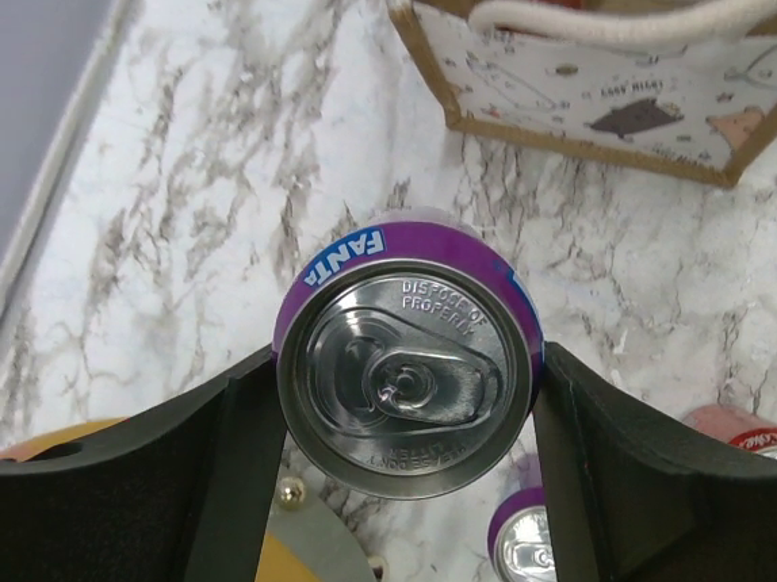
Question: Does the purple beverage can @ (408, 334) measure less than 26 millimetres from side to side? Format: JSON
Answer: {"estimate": false}

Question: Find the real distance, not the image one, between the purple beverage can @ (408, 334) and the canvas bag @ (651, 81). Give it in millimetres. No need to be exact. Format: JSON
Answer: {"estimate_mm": 240}

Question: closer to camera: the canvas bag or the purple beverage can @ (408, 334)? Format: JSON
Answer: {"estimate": "purple beverage can"}

